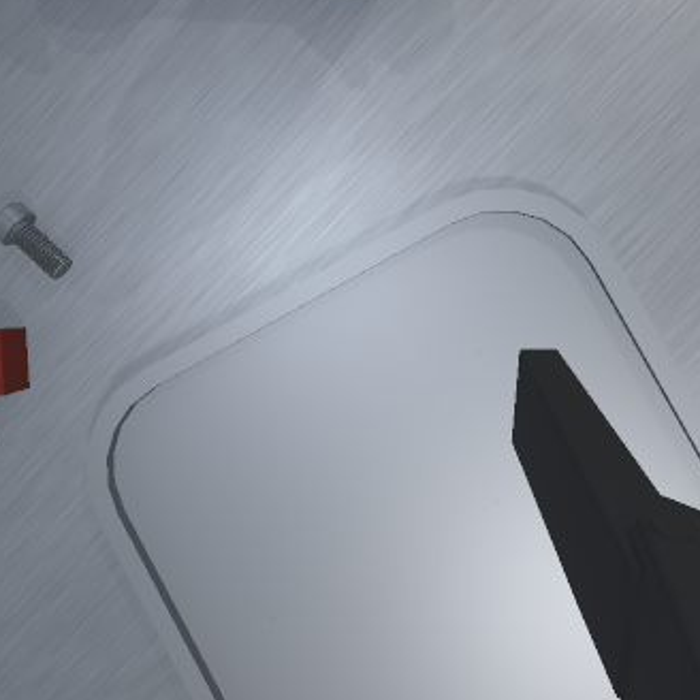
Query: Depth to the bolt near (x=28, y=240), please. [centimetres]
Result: 31.7 centimetres.
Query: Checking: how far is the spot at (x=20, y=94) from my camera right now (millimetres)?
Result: 324 millimetres.
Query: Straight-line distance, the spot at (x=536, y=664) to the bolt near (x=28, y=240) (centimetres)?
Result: 23.1 centimetres.
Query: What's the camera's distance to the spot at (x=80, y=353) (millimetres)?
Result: 331 millimetres.
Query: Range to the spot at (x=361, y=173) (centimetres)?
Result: 31.5 centimetres.
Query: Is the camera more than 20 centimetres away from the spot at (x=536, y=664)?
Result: Yes.
